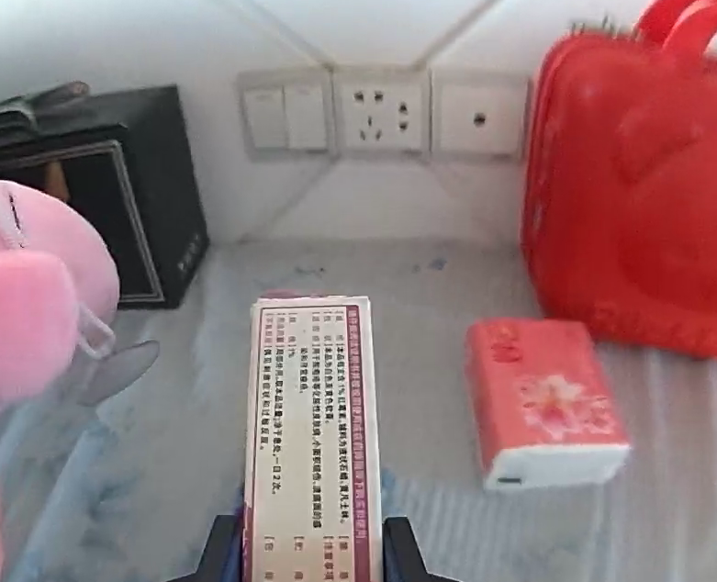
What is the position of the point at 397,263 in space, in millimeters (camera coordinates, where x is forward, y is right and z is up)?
(535, 37, 26)

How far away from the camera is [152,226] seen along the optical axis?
0.446 m

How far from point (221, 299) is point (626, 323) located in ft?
1.136

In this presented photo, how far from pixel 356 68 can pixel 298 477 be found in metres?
0.422

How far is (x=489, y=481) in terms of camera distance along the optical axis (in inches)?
12.87

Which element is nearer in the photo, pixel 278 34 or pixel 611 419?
pixel 611 419

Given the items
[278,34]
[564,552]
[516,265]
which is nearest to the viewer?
[564,552]

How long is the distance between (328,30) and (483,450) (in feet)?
1.173

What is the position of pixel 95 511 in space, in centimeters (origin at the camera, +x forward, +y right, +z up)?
(32.0, -17.3, -14.1)

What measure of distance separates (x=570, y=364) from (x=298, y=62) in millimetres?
333

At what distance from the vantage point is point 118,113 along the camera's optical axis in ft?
1.368

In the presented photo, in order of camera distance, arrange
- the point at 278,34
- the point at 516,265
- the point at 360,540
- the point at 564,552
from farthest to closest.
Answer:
the point at 516,265
the point at 278,34
the point at 564,552
the point at 360,540

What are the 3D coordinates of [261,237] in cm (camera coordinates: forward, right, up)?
(57.4, -9.9, 5.6)

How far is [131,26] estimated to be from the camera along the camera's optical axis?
44.9cm

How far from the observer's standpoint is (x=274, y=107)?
48.8cm

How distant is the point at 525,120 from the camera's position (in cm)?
47.4

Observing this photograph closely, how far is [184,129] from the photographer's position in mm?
494

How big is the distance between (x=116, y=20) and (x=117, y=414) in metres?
0.355

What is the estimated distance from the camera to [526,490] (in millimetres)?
332

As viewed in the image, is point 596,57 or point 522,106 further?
point 522,106

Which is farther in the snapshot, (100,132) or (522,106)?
(522,106)

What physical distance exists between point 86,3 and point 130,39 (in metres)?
0.060

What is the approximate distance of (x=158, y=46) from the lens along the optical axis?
0.461 metres
